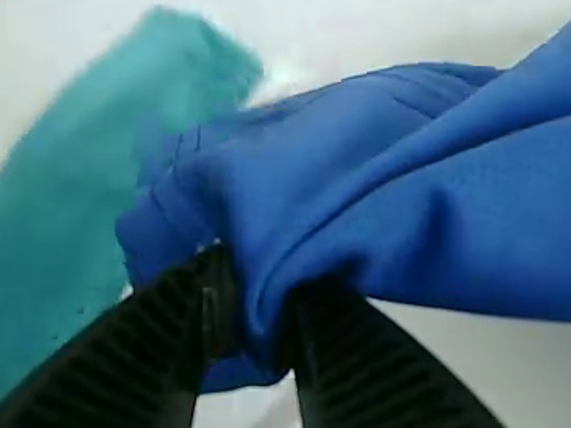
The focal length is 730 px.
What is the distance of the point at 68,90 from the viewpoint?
334mm

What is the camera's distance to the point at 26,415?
9.0 centimetres

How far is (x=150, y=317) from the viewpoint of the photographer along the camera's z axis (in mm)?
110

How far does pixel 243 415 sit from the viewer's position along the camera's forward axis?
1.085ft

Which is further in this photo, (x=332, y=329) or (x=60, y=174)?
(x=60, y=174)

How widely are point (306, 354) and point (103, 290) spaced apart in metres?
0.234

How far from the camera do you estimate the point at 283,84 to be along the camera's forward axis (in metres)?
0.320

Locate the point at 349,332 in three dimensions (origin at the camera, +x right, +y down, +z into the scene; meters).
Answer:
(0.009, 0.017, 0.109)

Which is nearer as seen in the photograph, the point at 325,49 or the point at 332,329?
the point at 332,329

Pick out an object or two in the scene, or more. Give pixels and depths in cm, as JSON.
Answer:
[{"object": "crumpled teal shirt", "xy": [16, 272], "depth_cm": 33.5}]

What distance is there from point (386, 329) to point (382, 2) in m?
0.226

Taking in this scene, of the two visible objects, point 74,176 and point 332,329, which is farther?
point 74,176

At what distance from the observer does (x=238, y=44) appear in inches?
12.65

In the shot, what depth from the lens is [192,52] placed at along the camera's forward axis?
321mm

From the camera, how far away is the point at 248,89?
321 mm

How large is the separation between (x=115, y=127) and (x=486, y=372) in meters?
0.186

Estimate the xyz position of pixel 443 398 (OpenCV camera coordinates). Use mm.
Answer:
(20, 23, 94)

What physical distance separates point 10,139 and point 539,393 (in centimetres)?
26.3
